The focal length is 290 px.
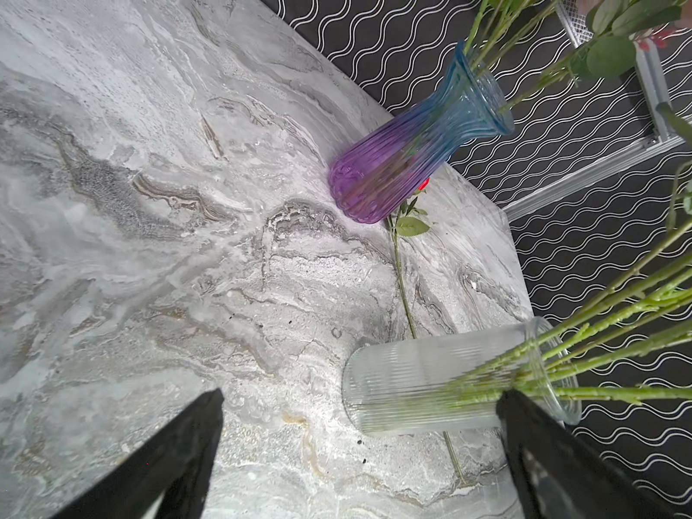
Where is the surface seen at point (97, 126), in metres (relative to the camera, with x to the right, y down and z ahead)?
(-0.209, -0.106, 0.253)

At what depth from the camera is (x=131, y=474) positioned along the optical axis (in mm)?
68

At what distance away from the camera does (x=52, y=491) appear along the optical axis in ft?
0.601

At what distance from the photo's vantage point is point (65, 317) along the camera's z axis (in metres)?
0.207

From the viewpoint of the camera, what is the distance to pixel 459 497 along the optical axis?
0.374m

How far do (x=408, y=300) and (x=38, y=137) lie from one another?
16.25 inches

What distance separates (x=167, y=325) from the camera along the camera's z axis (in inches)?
9.50

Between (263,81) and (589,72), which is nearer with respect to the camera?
(589,72)

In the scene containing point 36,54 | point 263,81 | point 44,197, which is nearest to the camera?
point 44,197

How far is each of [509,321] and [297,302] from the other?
1.750ft

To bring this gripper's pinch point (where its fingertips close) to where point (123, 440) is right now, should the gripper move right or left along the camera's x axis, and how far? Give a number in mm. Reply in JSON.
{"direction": "left", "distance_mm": 150}

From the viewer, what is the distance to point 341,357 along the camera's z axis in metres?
0.334

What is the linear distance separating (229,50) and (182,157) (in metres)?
0.180

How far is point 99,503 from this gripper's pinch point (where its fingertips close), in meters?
0.063

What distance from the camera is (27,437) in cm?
18.3

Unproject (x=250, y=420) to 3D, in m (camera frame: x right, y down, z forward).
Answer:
(-0.079, 0.125, 0.256)

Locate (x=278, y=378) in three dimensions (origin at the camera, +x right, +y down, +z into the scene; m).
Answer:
(-0.062, 0.103, 0.282)

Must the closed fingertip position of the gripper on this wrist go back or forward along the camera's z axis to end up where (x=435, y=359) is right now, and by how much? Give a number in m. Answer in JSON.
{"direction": "forward", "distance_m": 0.166}

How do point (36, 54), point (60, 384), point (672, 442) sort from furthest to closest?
1. point (672, 442)
2. point (36, 54)
3. point (60, 384)

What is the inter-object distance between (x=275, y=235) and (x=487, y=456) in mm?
429

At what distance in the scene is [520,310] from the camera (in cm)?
70.4

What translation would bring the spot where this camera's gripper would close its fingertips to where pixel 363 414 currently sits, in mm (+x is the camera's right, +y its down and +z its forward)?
(14, 98, 203)

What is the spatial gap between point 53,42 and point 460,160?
2.493ft

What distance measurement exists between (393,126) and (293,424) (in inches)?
12.30

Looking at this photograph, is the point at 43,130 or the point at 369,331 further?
the point at 369,331

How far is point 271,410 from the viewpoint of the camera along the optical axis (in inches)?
10.61

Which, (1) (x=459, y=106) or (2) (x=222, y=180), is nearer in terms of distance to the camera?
(1) (x=459, y=106)
